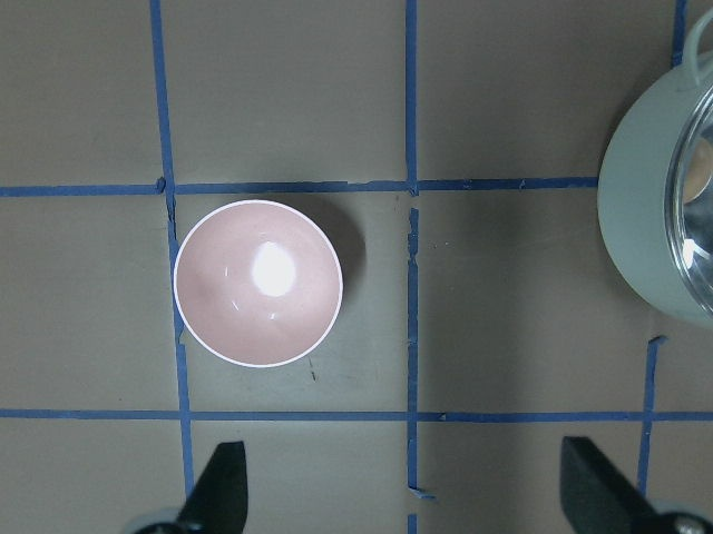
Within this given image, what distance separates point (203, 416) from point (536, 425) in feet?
1.142

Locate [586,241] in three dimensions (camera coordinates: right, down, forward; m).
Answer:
(0.220, -0.026, 0.501)

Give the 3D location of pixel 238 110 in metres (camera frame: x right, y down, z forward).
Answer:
(-0.116, -0.152, 0.496)

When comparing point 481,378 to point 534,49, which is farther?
point 481,378

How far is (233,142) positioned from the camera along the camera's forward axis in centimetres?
50.1

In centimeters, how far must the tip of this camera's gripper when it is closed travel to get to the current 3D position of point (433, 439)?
40.4

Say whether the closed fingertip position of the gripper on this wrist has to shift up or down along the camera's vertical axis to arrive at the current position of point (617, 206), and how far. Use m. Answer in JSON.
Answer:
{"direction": "up", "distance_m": 0.110}

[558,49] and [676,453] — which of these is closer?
[558,49]

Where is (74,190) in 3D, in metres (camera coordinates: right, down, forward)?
(-0.284, -0.078, 0.514)

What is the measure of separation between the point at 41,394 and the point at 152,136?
30.1 centimetres

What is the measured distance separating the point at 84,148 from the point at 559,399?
53.8cm

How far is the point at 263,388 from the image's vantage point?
0.540m

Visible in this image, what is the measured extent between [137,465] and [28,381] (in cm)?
14.7

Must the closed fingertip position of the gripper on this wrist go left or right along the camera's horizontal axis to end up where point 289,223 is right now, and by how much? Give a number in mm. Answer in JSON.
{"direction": "left", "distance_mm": 78}

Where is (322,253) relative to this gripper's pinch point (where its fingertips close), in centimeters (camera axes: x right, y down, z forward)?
(-4.7, -7.2, 31.9)

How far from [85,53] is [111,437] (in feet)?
1.291

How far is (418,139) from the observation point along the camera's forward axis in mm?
493

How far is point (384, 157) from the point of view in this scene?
19.57 inches

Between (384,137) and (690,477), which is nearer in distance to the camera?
(384,137)

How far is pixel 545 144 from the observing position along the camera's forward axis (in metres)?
0.488

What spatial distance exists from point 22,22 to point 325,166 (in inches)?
12.59

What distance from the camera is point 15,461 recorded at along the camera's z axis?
56.5 cm

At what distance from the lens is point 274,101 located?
49.3 cm

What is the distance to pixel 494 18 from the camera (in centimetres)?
47.3

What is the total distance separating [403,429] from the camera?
1.770ft
